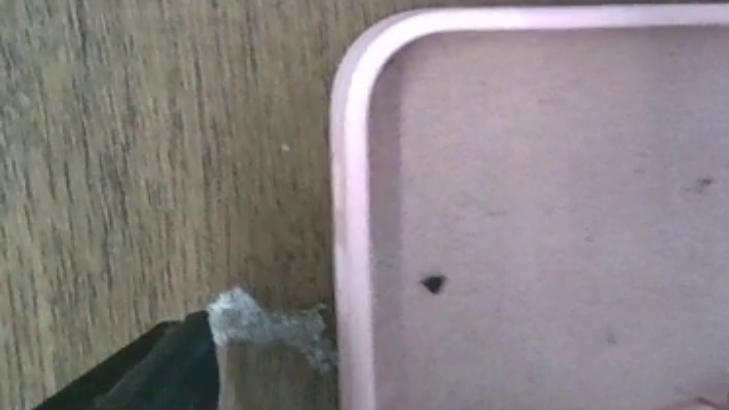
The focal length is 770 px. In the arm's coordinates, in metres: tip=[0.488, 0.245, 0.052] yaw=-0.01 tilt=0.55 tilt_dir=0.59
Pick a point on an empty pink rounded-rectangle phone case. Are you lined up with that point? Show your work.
Empty pink rounded-rectangle phone case: pixel (692, 245)
Going straight down, the gripper lands at: (408, 296)
Offset right in the picture ≈ 0.055 m
Offset up in the picture ≈ 0.001 m
Picture right, in the arm's axes = (cos(yaw), sin(yaw)) = (cos(-0.01), sin(-0.01)) = (1.000, -0.010)
Picture up, in the arm's axes = (-sin(yaw), cos(yaw)) = (0.010, 1.000)
Move = offset right × picture right + offset up × picture up = 0.055 × (1.000, -0.010) + 0.001 × (0.010, 1.000) = (0.055, 0.000) m
Target = tip + move = (0.488, 0.245) + (0.055, 0.000) = (0.543, 0.245) m
Distance to move = √(0.055² + 0.000²) = 0.055 m
Lined up (within 0.02 m)? 0.055 ≥ 0.02, so no
